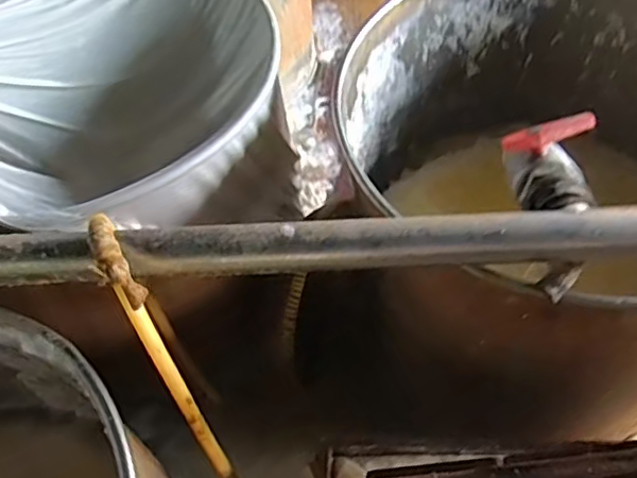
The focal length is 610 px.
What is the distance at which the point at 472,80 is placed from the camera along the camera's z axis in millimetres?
1439

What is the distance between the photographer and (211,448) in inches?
36.47

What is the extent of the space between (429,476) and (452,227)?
0.933ft

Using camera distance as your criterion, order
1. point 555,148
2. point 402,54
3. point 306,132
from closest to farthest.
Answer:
point 555,148
point 402,54
point 306,132

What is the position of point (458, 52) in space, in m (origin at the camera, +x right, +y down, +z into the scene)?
(0.323, -0.432, 1.372)

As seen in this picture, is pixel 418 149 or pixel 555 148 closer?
pixel 555 148

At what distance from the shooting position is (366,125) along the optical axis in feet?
4.183

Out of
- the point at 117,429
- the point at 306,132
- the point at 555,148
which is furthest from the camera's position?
the point at 306,132

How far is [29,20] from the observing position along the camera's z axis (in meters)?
1.274

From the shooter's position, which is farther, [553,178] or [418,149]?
[418,149]

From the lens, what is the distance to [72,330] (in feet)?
4.028

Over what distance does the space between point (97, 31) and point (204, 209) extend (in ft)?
1.768

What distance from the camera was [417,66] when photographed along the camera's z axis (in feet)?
4.370

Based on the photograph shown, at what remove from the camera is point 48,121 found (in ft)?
4.276

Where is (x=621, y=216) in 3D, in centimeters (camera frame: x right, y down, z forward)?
(37.2, -2.8, 72.5)

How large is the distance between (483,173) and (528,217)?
0.823m

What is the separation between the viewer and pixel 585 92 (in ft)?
4.631

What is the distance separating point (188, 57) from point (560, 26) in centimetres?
82.8

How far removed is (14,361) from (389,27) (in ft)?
2.896

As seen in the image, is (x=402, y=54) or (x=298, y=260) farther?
(x=402, y=54)

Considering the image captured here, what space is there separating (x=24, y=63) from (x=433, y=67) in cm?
86.8

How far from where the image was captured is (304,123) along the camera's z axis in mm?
2067

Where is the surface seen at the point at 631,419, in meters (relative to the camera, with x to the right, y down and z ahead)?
(0.562, 0.323, 1.076)
